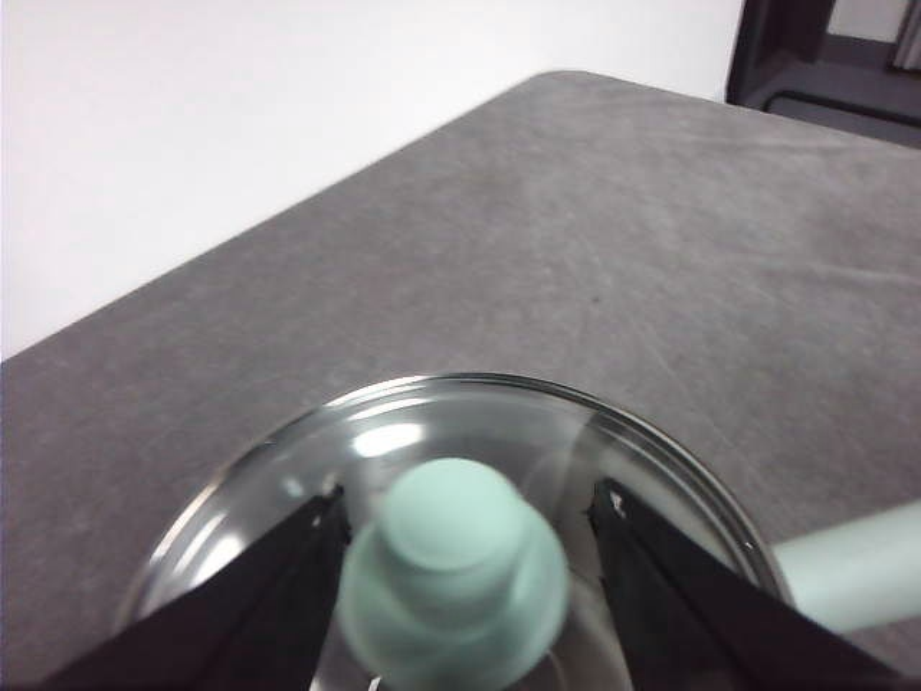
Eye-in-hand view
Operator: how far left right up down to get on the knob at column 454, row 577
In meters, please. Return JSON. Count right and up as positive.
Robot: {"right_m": -0.003, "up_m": -0.013}
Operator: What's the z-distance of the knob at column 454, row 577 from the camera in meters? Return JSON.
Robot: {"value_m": 0.124}
